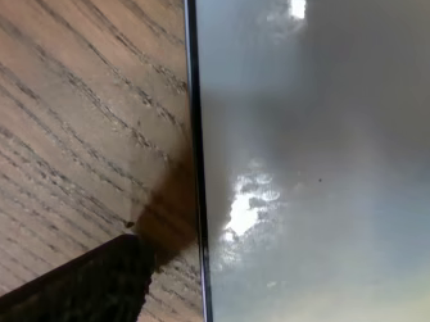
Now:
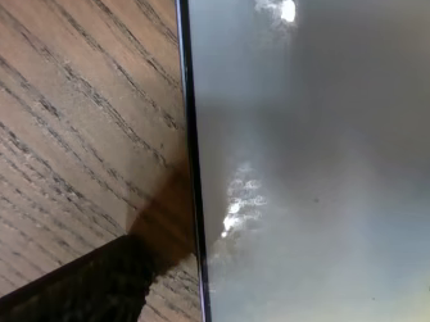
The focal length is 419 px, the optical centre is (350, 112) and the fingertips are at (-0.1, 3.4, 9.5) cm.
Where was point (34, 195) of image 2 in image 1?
[20, 180]
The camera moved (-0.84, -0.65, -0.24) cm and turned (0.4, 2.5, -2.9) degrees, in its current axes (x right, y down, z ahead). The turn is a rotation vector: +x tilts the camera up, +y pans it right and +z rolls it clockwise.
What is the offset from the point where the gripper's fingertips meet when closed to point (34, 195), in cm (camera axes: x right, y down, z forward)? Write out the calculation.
Match in image 1: (20, 180)
Lens distortion: small
Corrected for the turn = (20, 180) rotated by (-0.4, -2.5, 2.9) degrees = (-14, 168)
Shift in x = -14 - 34 = -48 px
Pixels from centre = -14 - 350 = -364 px
Depth = (focal length * move right - pixels from centre * move ahead) / shift = (419 * (-0.84) - (-364) * (-0.24)) / (-48) = (-351.96 - 87.36) / (-48) = -439.32 / (-48) = 9.2 cm
Right of the camera = (x - centre x) * depth / focal length = (34 - 350) * 9.2 / 419 = -6.9 cm
Down from the camera = (y - centre y) * depth / focal length = (195 - 112) * 9.2 / 419 = 1.8 cm
From the fingertips = (right, down, depth) - fingertips = (-6.9, 1.8, 9.2) - (-0.1, 3.4, 9.5) = (-6.8, -1.6, -0.3) cm
Is that point where the fingertips would close? no
